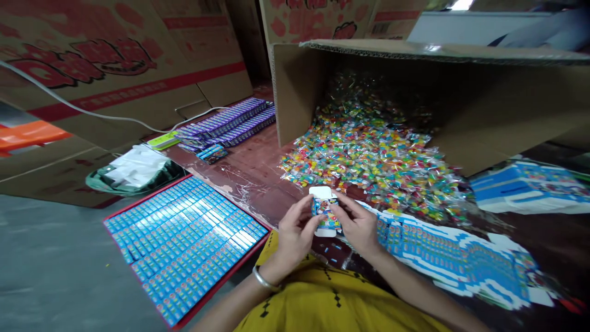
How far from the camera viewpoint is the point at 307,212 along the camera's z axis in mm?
307

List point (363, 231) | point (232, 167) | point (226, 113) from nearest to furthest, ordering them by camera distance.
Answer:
point (363, 231) < point (232, 167) < point (226, 113)

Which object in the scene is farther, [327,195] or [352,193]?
[352,193]

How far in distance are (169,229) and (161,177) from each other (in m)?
0.513

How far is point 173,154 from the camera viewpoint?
56.3cm

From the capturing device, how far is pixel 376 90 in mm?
553

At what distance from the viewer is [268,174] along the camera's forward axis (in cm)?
47.6

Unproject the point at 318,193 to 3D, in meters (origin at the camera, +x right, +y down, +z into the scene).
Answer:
(0.041, 0.076, 0.297)

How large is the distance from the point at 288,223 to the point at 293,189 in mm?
181

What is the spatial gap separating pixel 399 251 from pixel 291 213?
0.277m

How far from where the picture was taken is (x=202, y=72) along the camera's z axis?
603mm

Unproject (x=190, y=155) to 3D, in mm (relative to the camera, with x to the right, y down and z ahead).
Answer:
(-414, -47, 556)

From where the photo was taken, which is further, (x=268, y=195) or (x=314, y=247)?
(x=268, y=195)

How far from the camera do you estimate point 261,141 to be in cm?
59.4

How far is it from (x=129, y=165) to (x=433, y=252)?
4.844 ft

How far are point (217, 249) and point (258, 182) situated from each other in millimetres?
337

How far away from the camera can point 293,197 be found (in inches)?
16.44

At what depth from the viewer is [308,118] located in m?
0.509

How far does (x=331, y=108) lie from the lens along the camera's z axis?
0.562 m

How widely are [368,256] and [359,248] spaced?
0.87 inches

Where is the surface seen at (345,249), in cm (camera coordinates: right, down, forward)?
(10.8, 25.5, 32.8)

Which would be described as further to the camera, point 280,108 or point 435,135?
point 435,135

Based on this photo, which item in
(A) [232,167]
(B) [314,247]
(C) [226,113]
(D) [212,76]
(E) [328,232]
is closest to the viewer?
(E) [328,232]
